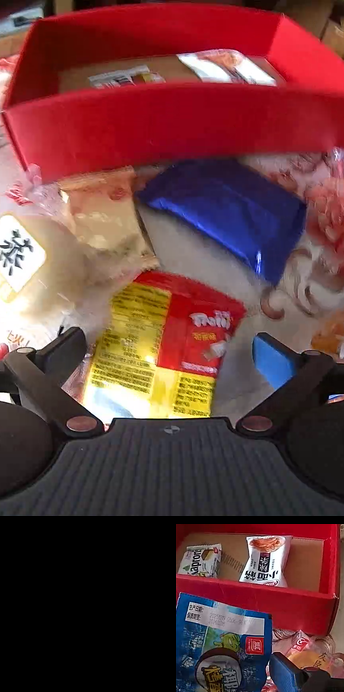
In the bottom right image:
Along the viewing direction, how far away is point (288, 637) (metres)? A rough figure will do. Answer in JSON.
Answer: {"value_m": 0.27}
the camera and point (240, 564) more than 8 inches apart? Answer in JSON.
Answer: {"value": true}
